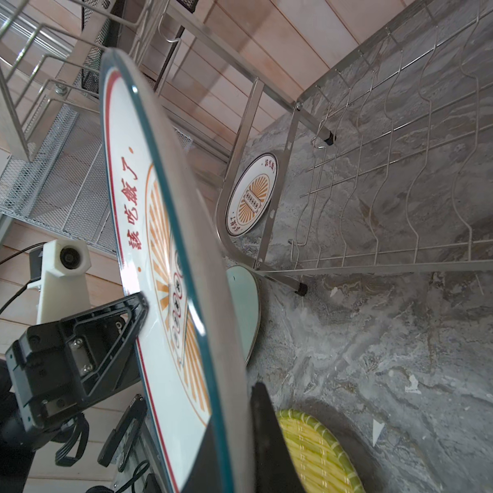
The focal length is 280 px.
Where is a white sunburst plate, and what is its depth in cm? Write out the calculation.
Position in the image: (249, 197)
Opposite edges: (237, 236), (265, 153)
Apparent span = √((265 − 237)² + (236 − 153)²) = 88 px
Actual span ≈ 17.8 cm
Depth = focal length × actual span / apparent span = 280 × 17.8 / 88 = 56.6 cm
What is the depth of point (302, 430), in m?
0.273
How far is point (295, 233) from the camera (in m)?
0.429
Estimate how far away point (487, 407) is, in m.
0.184
